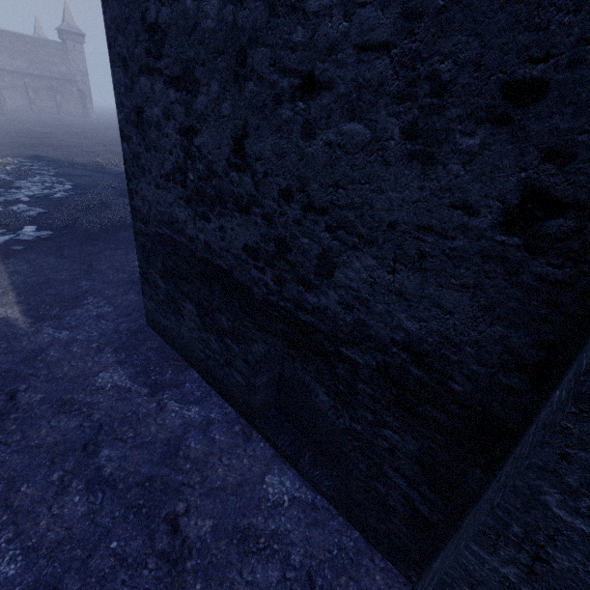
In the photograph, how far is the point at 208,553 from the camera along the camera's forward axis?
3.32 meters

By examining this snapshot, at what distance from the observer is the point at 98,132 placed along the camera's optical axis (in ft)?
137

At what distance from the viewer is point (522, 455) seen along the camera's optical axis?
1435mm

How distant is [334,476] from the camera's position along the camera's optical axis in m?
4.05

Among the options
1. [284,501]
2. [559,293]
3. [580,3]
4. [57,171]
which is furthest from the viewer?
[57,171]

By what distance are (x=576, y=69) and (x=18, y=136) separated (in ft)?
139

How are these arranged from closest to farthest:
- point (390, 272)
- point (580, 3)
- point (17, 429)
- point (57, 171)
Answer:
point (580, 3) → point (390, 272) → point (17, 429) → point (57, 171)

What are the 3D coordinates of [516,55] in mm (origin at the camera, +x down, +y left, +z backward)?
(-1143, -1055, -1458)

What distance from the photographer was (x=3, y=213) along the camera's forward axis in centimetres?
1045

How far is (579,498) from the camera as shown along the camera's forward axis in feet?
3.91

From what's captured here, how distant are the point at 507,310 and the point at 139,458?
14.8 ft

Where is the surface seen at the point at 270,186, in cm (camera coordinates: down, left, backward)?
(-100, 22, -283)

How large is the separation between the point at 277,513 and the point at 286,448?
75 centimetres

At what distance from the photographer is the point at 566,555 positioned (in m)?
1.29

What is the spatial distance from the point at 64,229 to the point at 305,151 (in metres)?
11.6

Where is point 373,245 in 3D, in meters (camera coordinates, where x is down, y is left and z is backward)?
(-0.37, -0.58, -2.31)

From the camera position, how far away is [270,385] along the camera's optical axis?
448 centimetres

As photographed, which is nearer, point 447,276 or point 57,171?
point 447,276

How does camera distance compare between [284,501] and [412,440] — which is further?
[284,501]

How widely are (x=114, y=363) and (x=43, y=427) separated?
1.36 metres

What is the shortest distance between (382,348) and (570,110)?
70.9 inches

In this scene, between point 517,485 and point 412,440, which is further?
point 412,440

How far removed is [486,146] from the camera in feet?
5.42
